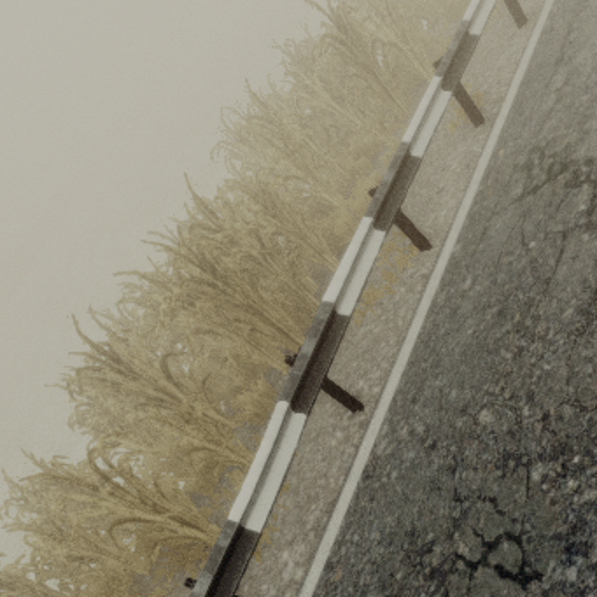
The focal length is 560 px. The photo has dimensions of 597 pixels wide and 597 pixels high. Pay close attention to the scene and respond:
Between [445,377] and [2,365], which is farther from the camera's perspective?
[2,365]

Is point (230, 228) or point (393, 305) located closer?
point (393, 305)

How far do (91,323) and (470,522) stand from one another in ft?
68.0

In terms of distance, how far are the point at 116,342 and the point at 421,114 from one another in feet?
13.1

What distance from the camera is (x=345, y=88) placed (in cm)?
993

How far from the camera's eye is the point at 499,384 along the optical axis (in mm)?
3775

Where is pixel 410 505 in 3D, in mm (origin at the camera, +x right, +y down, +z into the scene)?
(787, 1457, 3712)

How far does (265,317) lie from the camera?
21.0 ft

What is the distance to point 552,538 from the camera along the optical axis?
2709mm

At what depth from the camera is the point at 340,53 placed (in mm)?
8755

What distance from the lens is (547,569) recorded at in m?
2.62

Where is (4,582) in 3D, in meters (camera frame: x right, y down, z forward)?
(-3.43, 3.39, 6.85)

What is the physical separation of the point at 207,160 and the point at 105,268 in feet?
23.3

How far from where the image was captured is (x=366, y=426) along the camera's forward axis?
15.9 feet

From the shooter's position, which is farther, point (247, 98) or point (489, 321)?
point (247, 98)

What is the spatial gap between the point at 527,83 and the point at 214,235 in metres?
3.99

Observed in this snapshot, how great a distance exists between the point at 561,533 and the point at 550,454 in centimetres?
51

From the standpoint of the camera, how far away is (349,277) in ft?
16.7

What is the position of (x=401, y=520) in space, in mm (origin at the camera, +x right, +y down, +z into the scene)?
(720, 1559, 3682)

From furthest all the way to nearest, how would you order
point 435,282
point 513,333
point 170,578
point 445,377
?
point 170,578, point 435,282, point 445,377, point 513,333

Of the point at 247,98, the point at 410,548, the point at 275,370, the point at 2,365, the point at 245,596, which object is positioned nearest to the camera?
the point at 410,548

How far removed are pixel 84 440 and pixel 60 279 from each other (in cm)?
2508
